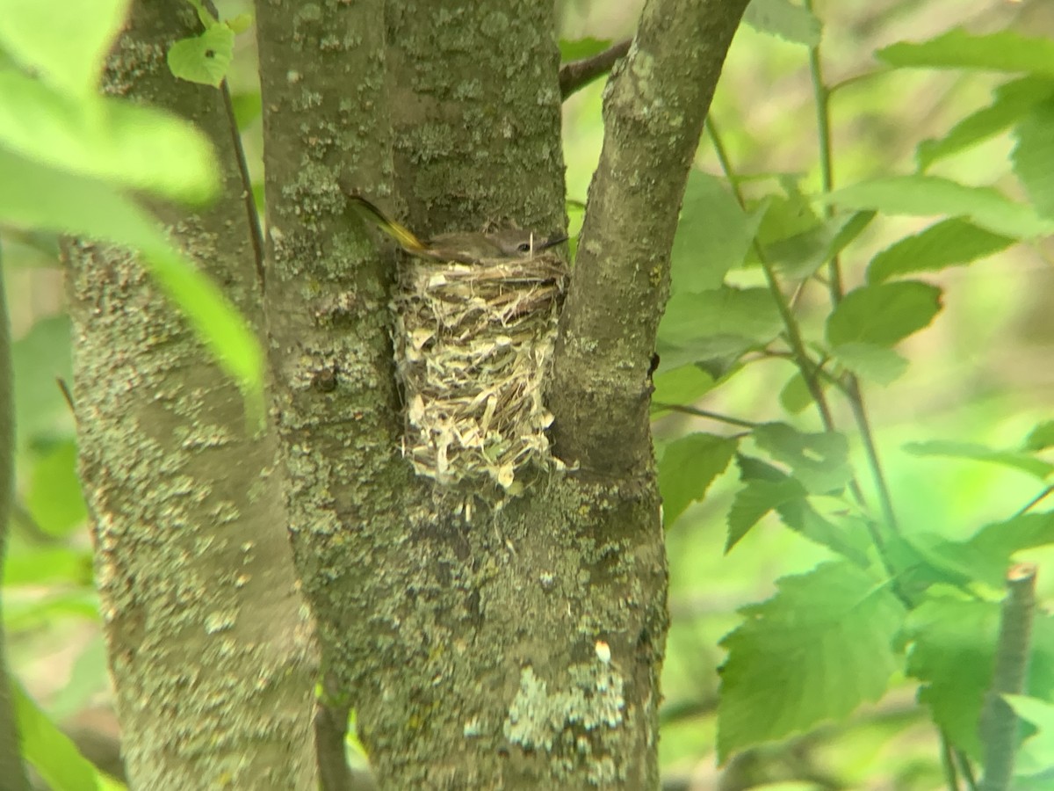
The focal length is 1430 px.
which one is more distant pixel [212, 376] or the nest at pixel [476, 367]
The nest at pixel [476, 367] is farther.
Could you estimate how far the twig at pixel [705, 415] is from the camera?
The twig at pixel [705, 415] sits about 0.765m away.
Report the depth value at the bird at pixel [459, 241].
0.763m from the camera.
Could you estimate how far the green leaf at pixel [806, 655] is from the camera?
Maybe 0.729m.
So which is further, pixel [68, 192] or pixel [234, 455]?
pixel [234, 455]
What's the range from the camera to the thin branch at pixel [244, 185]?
About 0.684m.
